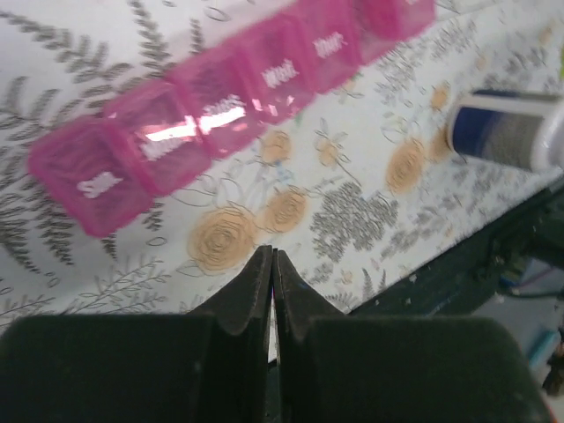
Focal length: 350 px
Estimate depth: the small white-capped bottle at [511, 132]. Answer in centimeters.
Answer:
22.2 centimeters
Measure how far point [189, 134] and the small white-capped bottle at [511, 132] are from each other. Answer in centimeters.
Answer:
20.7 centimeters
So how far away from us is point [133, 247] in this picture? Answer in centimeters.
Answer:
16.2 centimeters
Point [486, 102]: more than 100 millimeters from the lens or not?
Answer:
Yes
